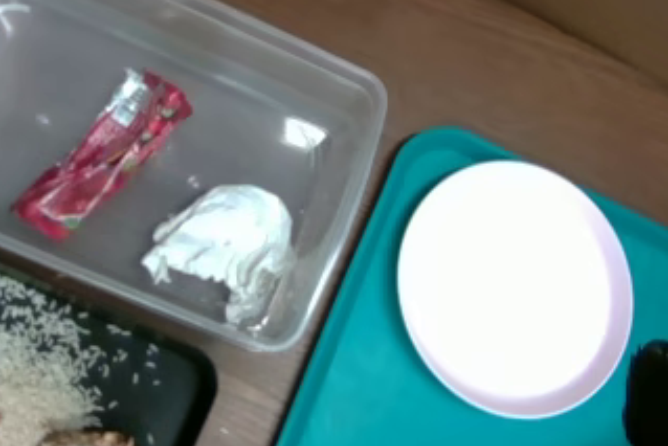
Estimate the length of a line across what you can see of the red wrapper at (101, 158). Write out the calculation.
Real size ≈ 13.2 cm
Edge pixels: (41, 229), (168, 81)
Size in pixels = √((168 − 41)² + (229 − 81)²) = 195 px
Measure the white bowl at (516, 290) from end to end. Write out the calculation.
Real size ≈ 18.9 cm
Edge pixels: (515, 162), (515, 417)
Size in pixels = 417 − 162 = 255 px
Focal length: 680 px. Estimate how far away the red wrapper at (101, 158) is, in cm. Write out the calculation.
Distance = focal length × real size / size in pixels = 680 × 13.2 / 195 = 46.0 cm
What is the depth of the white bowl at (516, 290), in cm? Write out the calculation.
Distance = focal length × real size / size in pixels = 680 × 18.9 / 255 = 50.4 cm
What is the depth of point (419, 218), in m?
0.52
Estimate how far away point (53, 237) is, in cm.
46.5
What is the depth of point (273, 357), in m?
0.48
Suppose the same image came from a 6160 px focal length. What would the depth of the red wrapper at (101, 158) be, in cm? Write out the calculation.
Distance = focal length × real size / size in pixels = 6160 × 13.2 / 195 = 417.0 cm
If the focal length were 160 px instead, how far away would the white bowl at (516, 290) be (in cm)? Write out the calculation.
Distance = focal length × real size / size in pixels = 160 × 18.9 / 255 = 11.9 cm
